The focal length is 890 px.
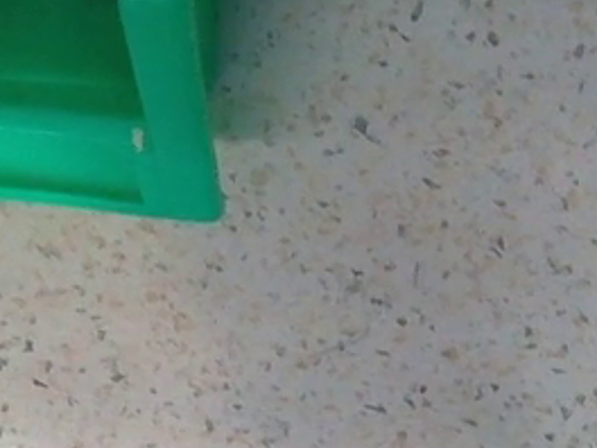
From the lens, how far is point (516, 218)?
205 mm

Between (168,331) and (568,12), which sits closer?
(568,12)

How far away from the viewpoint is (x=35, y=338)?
224mm

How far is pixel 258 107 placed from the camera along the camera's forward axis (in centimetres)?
20.9

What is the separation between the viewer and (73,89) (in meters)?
0.190

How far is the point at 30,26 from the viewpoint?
20.7 centimetres

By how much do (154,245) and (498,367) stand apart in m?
0.088

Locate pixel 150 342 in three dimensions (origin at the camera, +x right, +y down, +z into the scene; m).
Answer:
(-0.037, 0.030, 0.220)

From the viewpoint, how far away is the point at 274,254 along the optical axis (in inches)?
8.39

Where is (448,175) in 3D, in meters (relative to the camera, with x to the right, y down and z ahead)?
(0.035, -0.011, 0.206)

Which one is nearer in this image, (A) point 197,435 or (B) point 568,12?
(B) point 568,12

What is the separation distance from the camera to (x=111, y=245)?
0.218m

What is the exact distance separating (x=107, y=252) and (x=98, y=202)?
1.52 inches

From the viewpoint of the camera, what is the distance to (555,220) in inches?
8.03

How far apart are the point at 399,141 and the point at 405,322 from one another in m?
0.043

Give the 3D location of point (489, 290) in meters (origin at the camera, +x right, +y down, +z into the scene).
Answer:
(0.045, 0.016, 0.208)

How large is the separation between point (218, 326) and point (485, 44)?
0.092 metres

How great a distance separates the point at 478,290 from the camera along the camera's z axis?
208 millimetres

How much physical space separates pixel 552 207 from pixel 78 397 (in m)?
0.126

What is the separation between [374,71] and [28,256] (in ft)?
0.318
